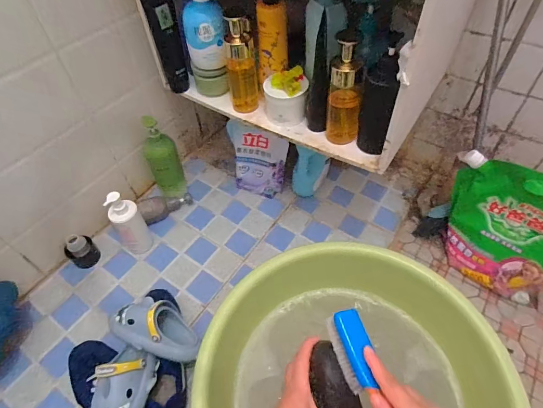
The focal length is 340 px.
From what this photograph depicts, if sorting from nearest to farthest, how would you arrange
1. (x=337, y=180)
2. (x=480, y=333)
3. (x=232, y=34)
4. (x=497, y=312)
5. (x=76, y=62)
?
(x=480, y=333) → (x=232, y=34) → (x=76, y=62) → (x=497, y=312) → (x=337, y=180)

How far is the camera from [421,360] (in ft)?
1.748

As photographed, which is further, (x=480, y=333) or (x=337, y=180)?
(x=337, y=180)

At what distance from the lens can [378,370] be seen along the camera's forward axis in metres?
0.354

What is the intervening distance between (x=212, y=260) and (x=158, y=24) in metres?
0.561

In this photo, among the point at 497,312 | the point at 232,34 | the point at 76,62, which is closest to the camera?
the point at 232,34

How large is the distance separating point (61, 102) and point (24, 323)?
0.512 m

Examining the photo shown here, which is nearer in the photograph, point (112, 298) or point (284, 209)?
point (112, 298)

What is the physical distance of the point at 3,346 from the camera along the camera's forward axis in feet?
2.438

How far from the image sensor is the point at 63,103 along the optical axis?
2.456ft

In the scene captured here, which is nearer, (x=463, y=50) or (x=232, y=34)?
(x=232, y=34)

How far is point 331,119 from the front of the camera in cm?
64.5

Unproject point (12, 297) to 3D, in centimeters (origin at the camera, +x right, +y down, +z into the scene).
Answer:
(-59.3, 21.5, 77.6)

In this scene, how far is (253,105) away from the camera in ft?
2.466

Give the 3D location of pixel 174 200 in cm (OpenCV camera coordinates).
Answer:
(-28.1, -1.1, 98.2)

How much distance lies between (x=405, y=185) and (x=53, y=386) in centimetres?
105.2

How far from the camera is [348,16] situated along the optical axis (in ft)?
1.939

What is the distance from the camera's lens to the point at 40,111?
2.352ft

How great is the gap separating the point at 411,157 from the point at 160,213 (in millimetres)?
807

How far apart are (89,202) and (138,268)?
8.58 inches

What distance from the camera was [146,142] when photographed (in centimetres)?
87.0

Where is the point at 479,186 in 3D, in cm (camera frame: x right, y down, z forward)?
(46.8, -4.0, 76.2)

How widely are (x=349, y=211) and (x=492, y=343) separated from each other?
1.877ft
